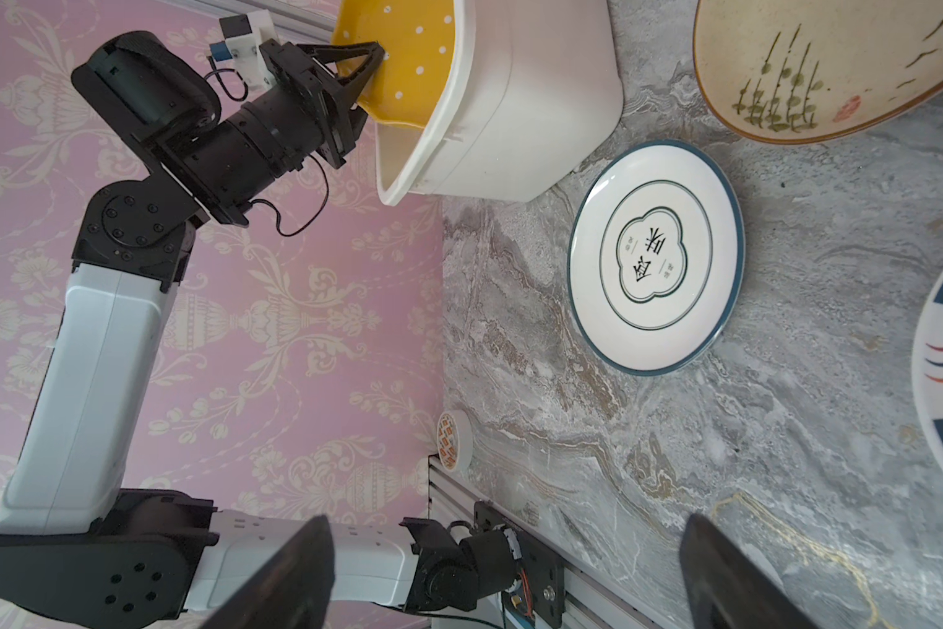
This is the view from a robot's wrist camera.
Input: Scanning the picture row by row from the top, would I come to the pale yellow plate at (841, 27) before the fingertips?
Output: yes
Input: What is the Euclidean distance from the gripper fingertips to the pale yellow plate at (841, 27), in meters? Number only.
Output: 0.315
